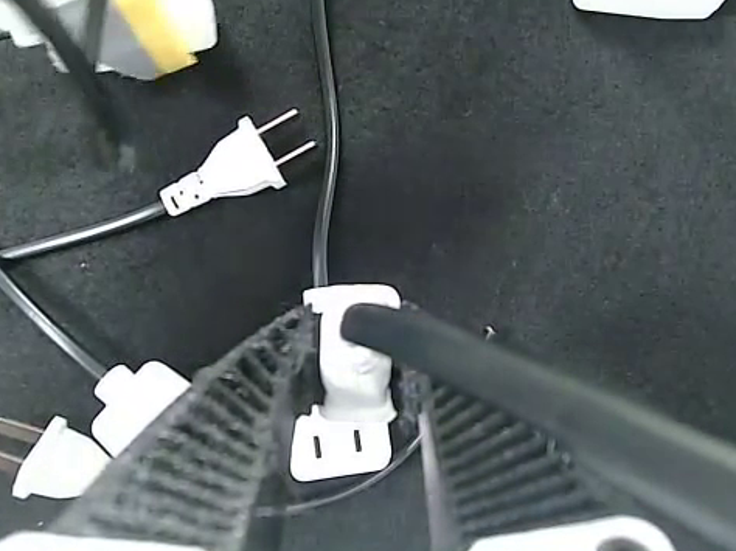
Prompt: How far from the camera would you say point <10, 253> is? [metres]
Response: 0.233 metres

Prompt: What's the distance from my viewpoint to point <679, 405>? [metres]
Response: 0.224 metres

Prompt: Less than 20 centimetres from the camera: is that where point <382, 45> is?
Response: Nope

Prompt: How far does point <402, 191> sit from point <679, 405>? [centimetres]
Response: 11.2 centimetres

